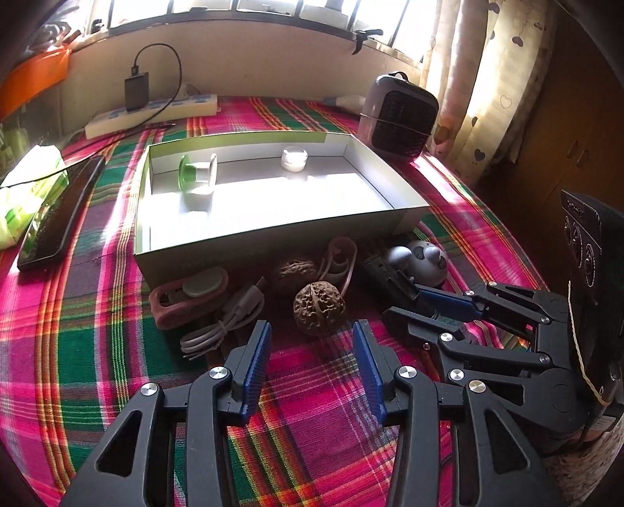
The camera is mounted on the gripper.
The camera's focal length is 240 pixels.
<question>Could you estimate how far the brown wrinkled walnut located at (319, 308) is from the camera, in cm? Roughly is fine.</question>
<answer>13</answer>
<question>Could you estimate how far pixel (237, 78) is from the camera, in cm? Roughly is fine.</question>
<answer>39</answer>
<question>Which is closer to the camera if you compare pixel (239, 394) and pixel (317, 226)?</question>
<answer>pixel (239, 394)</answer>
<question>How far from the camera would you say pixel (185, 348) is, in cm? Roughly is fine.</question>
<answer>11</answer>
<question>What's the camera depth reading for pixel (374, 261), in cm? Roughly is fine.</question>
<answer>17</answer>
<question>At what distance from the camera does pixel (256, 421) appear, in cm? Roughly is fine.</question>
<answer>10</answer>
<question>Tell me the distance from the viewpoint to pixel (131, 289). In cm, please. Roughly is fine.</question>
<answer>12</answer>
